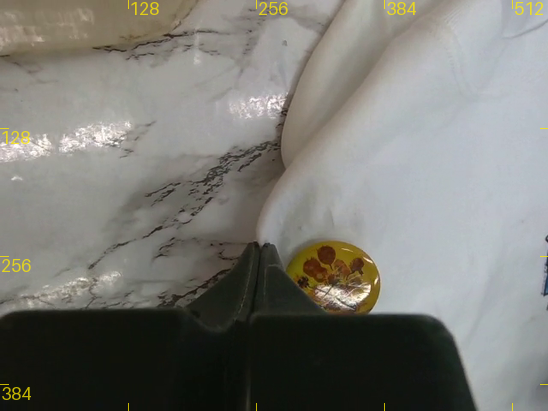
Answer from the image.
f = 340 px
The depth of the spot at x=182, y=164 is 146 mm.
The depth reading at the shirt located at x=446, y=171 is 181 mm.
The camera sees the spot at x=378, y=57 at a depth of 154 mm.
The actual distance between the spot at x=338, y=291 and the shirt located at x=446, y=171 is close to 93 mm.
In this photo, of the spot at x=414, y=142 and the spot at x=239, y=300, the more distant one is the spot at x=414, y=142.
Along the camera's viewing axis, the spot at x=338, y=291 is 147 mm out.
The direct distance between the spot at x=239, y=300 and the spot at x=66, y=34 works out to 114 mm.
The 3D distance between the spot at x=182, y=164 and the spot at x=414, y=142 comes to 111 mm.
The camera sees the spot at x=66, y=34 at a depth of 119 mm.
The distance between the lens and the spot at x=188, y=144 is 145 mm.
